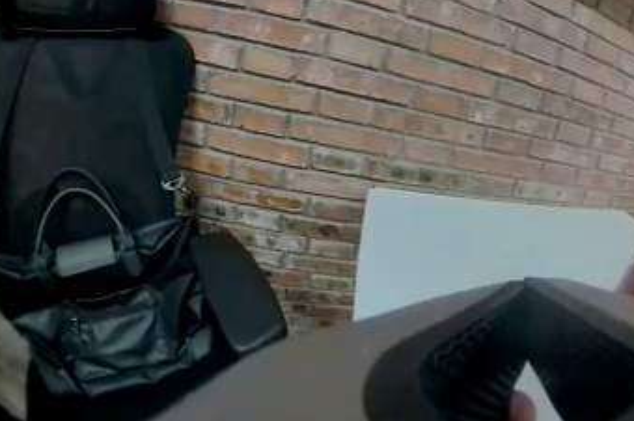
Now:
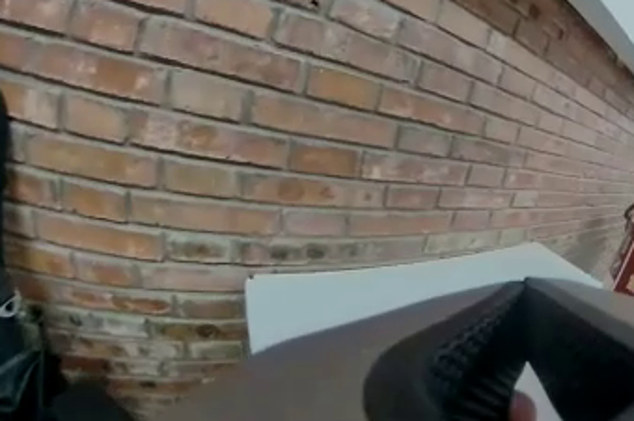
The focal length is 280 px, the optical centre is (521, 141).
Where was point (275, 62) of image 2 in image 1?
[405, 28]
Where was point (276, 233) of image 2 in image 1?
[398, 156]
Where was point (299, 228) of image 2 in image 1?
[415, 154]
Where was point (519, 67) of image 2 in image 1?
[603, 36]
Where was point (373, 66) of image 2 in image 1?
[478, 32]
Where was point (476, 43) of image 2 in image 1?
[562, 14]
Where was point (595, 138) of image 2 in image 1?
out of view
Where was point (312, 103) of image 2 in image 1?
[432, 59]
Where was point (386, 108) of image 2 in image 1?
[488, 66]
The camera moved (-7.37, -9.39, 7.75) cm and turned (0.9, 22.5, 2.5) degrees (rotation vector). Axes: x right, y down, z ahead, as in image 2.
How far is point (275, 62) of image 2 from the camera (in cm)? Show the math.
Same point in image 1: (405, 28)
Lens distortion: too large to triangulate
Depth by eye ~ 31.4 cm
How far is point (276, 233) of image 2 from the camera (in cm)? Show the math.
Same point in image 1: (398, 156)
Lens distortion: too large to triangulate
Depth by eye ~ 36.4 cm
